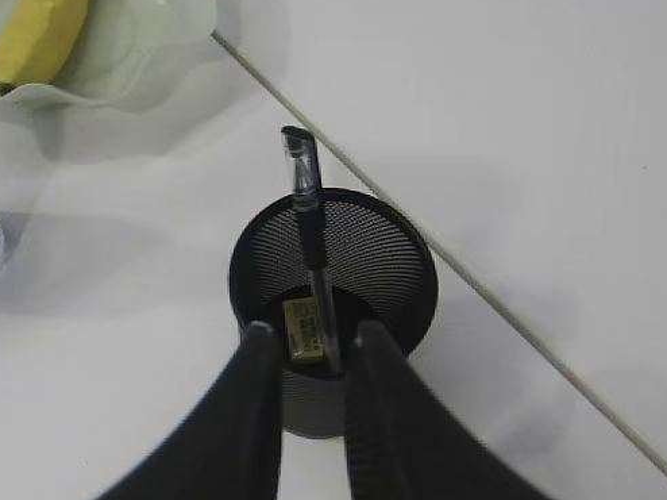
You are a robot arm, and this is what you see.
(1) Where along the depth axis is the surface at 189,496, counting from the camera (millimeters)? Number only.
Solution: 71
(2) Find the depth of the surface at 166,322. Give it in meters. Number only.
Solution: 0.355
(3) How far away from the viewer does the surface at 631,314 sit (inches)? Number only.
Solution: 14.8
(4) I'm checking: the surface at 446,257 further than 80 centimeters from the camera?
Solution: No
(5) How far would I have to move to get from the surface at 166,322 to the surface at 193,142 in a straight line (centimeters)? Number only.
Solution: 12.1
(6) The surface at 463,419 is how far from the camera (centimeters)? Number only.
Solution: 34.3
